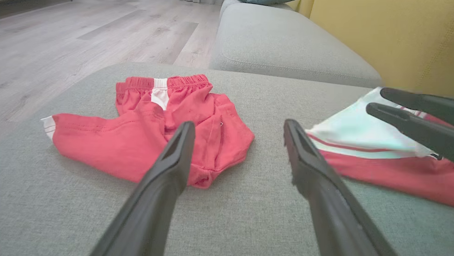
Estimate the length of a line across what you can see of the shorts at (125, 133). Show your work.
Actual size ≈ 21.9 cm
Opposite edges: (51, 137), (250, 129)
Size in pixels = sqrt((250 - 51)^2 + (137 - 129)^2) = 199 px
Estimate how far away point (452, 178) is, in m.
0.255
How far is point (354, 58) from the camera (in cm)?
78.6
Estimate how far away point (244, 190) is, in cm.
22.6
